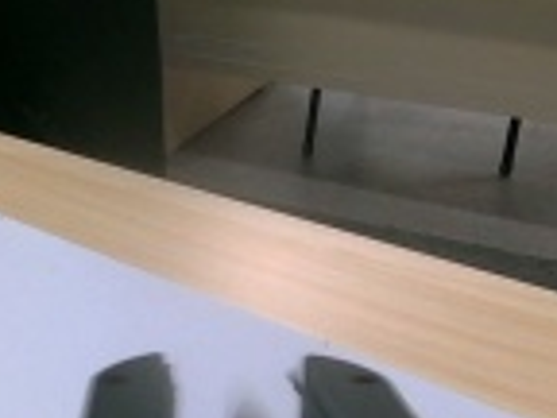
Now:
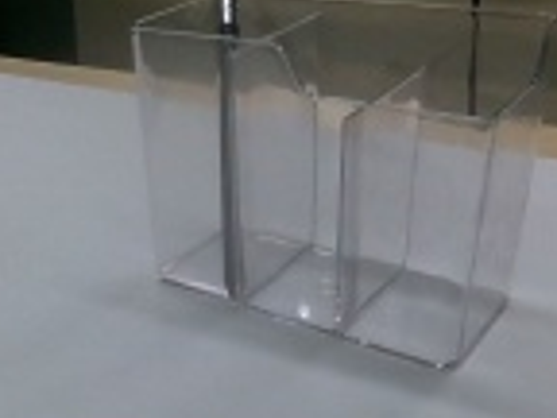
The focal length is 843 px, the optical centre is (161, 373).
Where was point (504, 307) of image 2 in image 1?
out of view
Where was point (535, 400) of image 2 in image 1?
out of view
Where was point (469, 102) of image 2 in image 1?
out of view
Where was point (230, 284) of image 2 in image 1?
out of view
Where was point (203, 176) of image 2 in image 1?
out of view
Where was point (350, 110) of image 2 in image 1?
out of view
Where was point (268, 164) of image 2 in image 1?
out of view
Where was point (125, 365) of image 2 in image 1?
out of view
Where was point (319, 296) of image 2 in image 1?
out of view
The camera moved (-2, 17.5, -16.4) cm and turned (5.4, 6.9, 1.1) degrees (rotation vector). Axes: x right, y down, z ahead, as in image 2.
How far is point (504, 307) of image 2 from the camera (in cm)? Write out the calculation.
In image 1: out of view, so can't triangulate
Depth ≈ 30.2 cm
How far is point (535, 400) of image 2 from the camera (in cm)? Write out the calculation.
In image 1: out of view, so can't triangulate
Depth ≈ 26.4 cm
